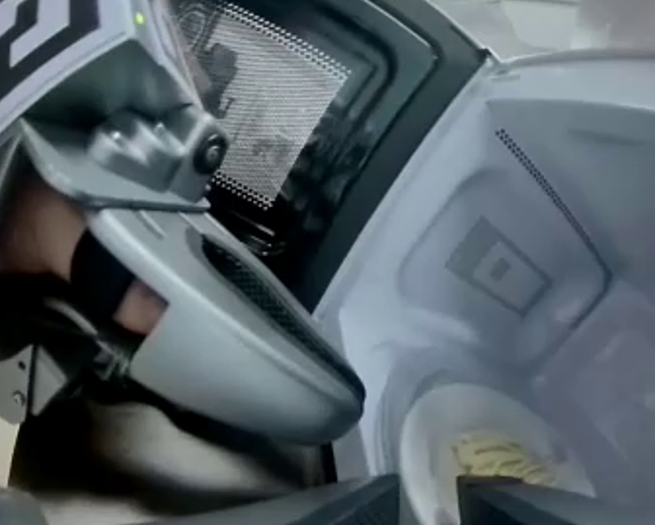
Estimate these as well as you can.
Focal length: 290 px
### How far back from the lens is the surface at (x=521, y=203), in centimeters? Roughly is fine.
I'd say 20 centimeters.

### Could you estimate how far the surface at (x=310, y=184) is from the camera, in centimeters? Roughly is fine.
21 centimeters, roughly.

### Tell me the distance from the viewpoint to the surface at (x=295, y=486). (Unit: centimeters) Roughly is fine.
The camera is 13 centimeters from the surface at (x=295, y=486).

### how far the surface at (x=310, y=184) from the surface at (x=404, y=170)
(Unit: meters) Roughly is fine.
It comes to 0.06 meters.

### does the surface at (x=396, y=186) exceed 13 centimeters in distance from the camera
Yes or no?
yes

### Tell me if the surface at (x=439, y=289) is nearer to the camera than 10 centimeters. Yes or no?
no

